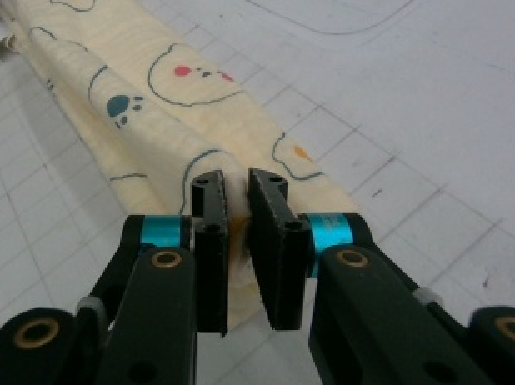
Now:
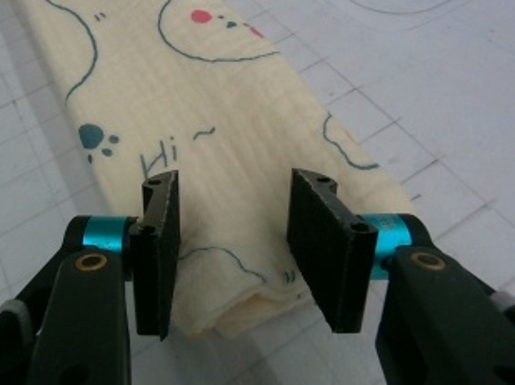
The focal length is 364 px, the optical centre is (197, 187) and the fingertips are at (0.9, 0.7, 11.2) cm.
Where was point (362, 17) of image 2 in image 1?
[320, 42]
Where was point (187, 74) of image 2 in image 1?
[170, 117]
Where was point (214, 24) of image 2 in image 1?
[192, 75]
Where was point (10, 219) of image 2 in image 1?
[53, 260]
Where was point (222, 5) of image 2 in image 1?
[200, 59]
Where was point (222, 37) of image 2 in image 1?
[198, 85]
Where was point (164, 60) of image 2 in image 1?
[156, 112]
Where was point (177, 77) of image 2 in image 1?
[163, 121]
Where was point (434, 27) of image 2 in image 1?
[384, 39]
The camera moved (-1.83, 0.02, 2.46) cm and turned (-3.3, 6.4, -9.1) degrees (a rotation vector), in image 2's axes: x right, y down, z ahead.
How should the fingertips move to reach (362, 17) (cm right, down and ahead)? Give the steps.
In image 1: (320, 42)
Lens distortion: small
Without the rotation = (320, 42) rotated by (3.3, -6.4, 9.1) degrees = (301, 41)
Disparity in x = 301 - 362 = -61 px
Pixels from centre = 301 - 197 = 104 px
Depth = (focal length * move right - pixels from centre * move ahead) / disparity = (364 * (-1.83) - 104 * 2.46) / (-61) = (-666.12 - 255.84) / (-61) = -921.96 / (-61) = 15.1 cm
Right of the camera ~ 6.9 cm
Down from the camera ~ -7.2 cm
Offset = (right, down, depth) - fingertips = (6.9, -7.2, 15.1) - (0.9, 0.7, 11.2) = (6.0, -7.9, 3.9) cm
Would closing now pinch that exact spot? no
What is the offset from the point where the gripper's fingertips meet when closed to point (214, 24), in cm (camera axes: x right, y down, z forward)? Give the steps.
In image 1: (192, 75)
Lens distortion: small
Without the rotation = (192, 75) rotated by (3.3, -6.4, 9.1) degrees = (171, 48)
Disparity in x = 171 - 214 = -43 px
Pixels from centre = 171 - 197 = -26 px
Depth = (focal length * move right - pixels from centre * move ahead) / disparity = (364 * (-1.83) - (-26) * 2.46) / (-43) = (-666.12 - (-63.96)) / (-43) = -602.16 / (-43) = 14.0 cm
Right of the camera = (x - centre x) * depth / focal length = (214 - 197) * 14.0 / 364 = 0.7 cm
Down from the camera = (y - centre y) * depth / focal length = (24 - 187) * 14.0 / 364 = -6.3 cm
Offset = (right, down, depth) - fingertips = (0.7, -6.3, 14.0) - (0.9, 0.7, 11.2) = (-0.2, -7.0, 2.8) cm
Would closing now pinch that exact spot? no
